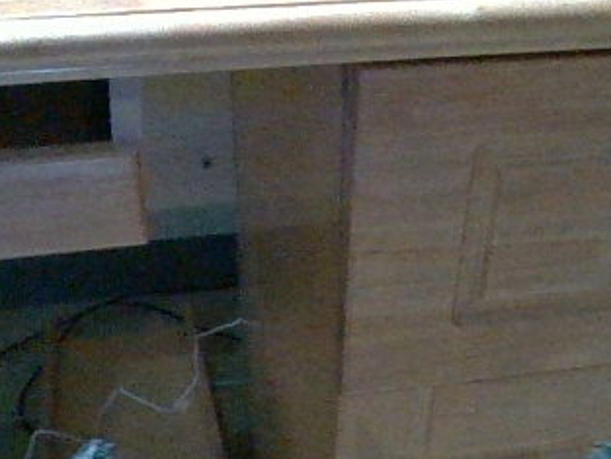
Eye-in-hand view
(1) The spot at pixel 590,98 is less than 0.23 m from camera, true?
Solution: Nope.
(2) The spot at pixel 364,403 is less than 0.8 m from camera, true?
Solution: Yep.
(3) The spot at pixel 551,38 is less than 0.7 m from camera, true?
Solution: Yep.
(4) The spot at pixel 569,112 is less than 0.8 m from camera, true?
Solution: Yep.
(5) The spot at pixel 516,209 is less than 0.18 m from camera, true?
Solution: Nope.
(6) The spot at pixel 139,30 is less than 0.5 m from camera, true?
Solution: Yep.
